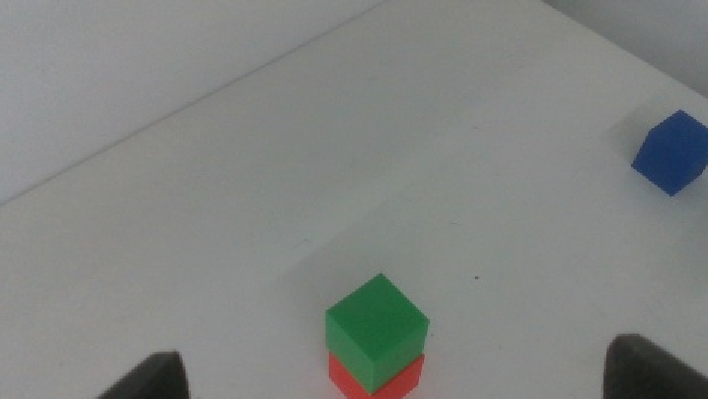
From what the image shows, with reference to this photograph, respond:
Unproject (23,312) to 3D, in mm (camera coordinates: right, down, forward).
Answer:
(-276, 94, 579)

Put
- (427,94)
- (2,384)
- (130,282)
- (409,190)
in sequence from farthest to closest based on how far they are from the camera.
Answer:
(427,94) > (409,190) > (130,282) > (2,384)

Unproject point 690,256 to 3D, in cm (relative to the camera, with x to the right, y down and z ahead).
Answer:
(30.2, 5.1, 60.1)

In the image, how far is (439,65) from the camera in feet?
2.571

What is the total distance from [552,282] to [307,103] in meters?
0.326

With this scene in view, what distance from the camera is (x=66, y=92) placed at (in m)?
0.606

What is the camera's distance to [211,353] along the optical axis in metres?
0.552

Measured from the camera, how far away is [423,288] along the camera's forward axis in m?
0.587

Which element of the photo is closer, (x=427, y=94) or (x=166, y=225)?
(x=166, y=225)

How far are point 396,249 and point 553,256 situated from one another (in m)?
0.142

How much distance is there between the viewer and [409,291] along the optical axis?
0.586 meters

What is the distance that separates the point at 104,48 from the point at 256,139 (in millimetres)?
170

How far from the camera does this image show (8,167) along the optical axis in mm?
609

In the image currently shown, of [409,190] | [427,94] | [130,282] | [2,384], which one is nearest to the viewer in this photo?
[2,384]

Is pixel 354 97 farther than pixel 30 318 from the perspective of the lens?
Yes

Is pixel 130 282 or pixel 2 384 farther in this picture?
pixel 130 282

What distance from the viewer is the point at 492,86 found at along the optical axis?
758 millimetres

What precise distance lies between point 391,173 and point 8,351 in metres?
0.367

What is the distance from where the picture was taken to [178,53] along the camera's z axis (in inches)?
26.07

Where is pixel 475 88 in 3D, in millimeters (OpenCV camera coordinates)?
(135, -123, 756)

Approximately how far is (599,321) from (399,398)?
0.186m

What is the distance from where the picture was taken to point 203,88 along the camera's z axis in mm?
707

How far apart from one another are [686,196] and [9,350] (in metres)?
0.613
